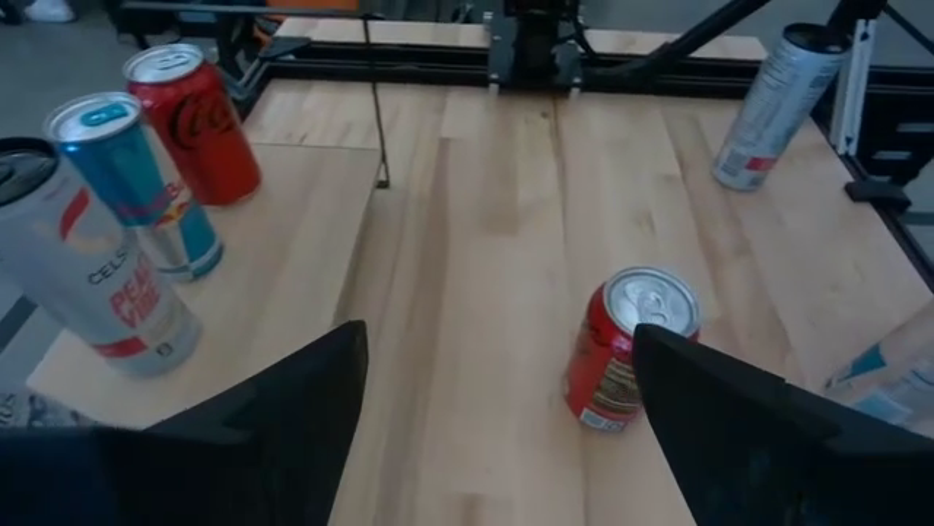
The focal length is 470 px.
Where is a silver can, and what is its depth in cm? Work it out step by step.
Location: (803, 65)
Opposite edges: (751, 88), (802, 121)
Apparent span = √((802 − 751)² + (121 − 88)²) = 61 px
Physical span ≈ 5.6 cm
Distance = focal length × physical span / apparent span = 470 × 5.6 / 61 = 43.1 cm
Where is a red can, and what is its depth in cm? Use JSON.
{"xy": [177, 85], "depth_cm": 33.8}
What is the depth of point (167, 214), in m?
0.324
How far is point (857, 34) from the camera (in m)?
0.548
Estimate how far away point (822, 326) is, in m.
0.405
